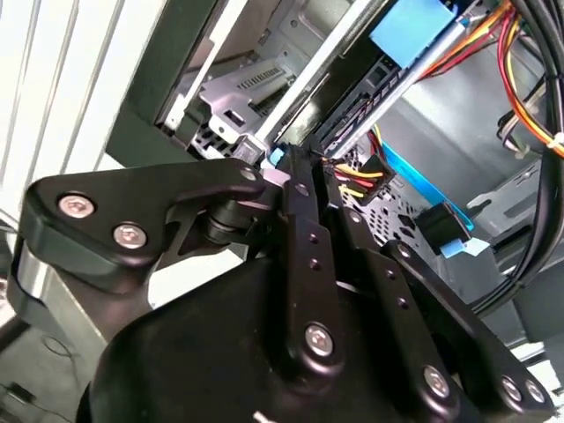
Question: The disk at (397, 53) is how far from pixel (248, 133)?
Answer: 8.1 centimetres

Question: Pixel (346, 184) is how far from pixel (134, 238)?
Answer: 12.0 centimetres

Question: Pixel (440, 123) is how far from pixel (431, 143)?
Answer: 1.8 centimetres

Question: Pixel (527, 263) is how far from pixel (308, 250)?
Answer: 17.8 centimetres

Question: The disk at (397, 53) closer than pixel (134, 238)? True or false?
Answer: false

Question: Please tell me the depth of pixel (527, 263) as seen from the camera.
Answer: 20.2 centimetres

